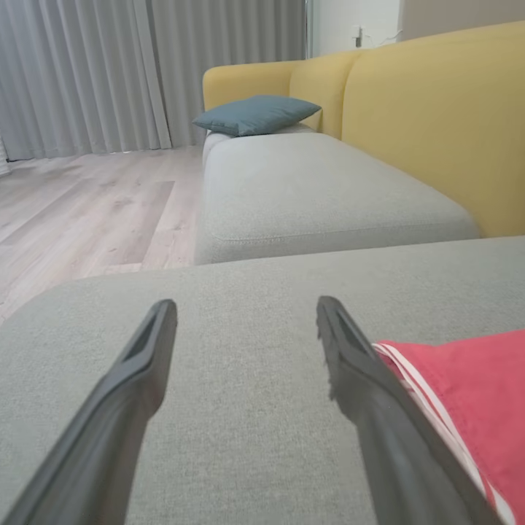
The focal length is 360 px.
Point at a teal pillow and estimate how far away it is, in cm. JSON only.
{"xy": [257, 115], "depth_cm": 162.8}
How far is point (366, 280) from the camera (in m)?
0.412
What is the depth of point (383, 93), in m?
1.136
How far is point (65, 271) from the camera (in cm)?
132.7
